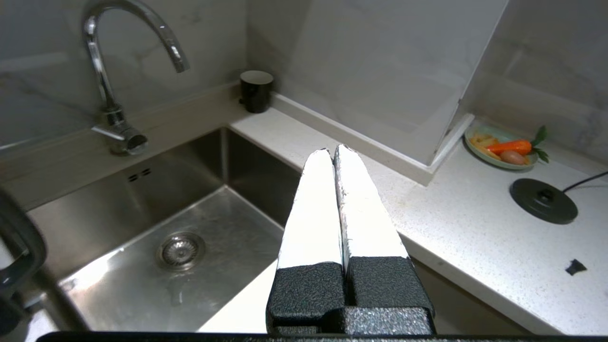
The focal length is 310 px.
Prompt: Determine the distance from the spot at pixel (524, 47) to the spot at pixel (279, 165). I need it in centimeters. Tell me briefly.
Response: It comes to 73.8cm.

Prompt: Determine the distance from the spot at pixel (429, 235) to the spot at pixel (11, 299). I need it in centimeters. Tell me briefly.
Response: It comes to 65.9cm.

Prompt: Determine the distance from the spot at pixel (301, 59) to the spot at pixel (521, 289). I need it in centimeters. Tell me briefly.
Response: It comes to 70.1cm.

Prompt: Can you tell how far the spot at pixel (301, 59) is from the camera in centimeters? Tell me briefly.
Response: The depth is 81.3cm.

Prompt: From where this photo was taken, how far away is the spot at pixel (429, 235) in centimeters? Tell me briefly.
Response: It's roughly 61.7cm from the lens.

Prompt: Estimate the camera's range to the spot at pixel (436, 158). I need it in centimeters. Tell me briefly.
Response: It's roughly 75.6cm from the lens.

Prompt: how far past the spot at pixel (11, 299) is the spot at pixel (524, 47), depth-wise
I need it in centimeters. Tell me briefly.
Response: Approximately 45.3cm.

